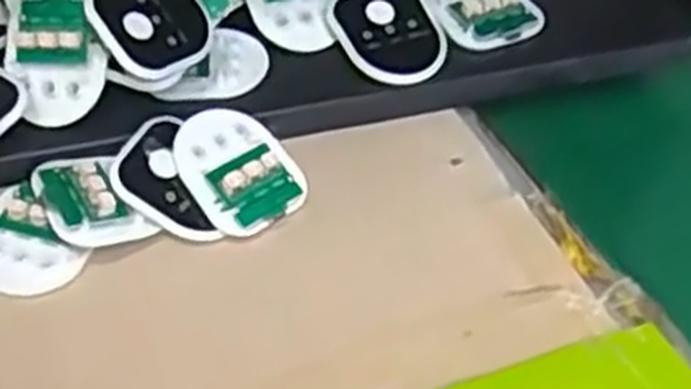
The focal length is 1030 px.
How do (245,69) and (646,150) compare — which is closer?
(245,69)

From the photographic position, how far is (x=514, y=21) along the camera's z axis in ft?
1.680

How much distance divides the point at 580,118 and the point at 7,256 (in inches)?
12.67

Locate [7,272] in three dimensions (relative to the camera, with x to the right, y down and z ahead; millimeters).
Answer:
(-137, 32, 406)

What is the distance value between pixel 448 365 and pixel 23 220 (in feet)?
0.601

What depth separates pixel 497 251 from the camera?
43.8cm

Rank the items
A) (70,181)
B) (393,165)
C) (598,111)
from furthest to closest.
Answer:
(598,111) → (393,165) → (70,181)

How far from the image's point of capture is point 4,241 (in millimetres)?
414

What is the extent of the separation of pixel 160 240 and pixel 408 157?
0.123 m

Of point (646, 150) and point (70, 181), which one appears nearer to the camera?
point (70, 181)

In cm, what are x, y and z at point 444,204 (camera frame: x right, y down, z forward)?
(4.3, 0.4, 45.7)

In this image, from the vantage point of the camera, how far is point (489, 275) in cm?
42.9

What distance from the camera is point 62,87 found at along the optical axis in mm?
445

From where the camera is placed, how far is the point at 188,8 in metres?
0.474

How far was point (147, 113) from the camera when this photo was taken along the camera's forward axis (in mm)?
450

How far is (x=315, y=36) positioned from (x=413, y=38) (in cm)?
4.7

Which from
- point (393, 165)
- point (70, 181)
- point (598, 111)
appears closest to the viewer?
point (70, 181)

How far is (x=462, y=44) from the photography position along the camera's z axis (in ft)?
1.679

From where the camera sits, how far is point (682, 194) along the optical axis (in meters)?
0.611

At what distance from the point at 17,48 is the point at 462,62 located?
8.27 inches

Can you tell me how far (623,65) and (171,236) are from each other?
0.803ft

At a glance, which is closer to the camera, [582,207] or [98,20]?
[98,20]

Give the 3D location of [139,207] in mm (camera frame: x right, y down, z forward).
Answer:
(-86, 5, 422)
